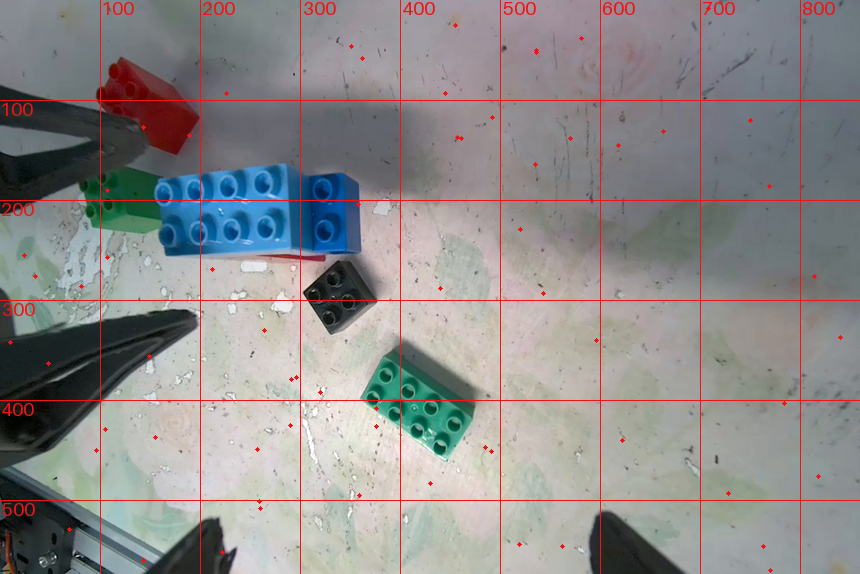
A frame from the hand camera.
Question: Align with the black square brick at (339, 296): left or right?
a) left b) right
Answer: a

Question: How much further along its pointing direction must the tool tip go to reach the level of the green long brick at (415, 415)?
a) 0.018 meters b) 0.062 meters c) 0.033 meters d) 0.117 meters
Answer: d

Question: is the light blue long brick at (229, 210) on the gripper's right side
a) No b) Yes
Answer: a

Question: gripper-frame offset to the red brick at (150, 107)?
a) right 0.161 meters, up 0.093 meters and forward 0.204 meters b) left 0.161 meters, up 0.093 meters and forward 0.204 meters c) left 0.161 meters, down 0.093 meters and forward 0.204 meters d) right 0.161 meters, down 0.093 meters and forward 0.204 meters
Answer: b

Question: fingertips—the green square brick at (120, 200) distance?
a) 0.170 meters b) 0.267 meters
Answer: b

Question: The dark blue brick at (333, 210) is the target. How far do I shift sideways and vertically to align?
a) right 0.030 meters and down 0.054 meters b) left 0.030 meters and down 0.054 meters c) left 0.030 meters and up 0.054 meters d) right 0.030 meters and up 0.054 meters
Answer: c

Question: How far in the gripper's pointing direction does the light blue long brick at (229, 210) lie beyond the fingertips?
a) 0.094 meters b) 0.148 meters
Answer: a

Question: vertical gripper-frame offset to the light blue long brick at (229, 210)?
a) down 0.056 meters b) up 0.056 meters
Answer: b

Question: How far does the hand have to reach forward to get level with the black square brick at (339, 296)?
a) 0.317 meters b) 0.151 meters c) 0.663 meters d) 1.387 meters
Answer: b

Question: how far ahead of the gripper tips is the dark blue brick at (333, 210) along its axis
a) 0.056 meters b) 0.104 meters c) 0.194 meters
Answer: b

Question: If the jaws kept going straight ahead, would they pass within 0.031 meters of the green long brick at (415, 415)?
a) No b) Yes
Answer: a

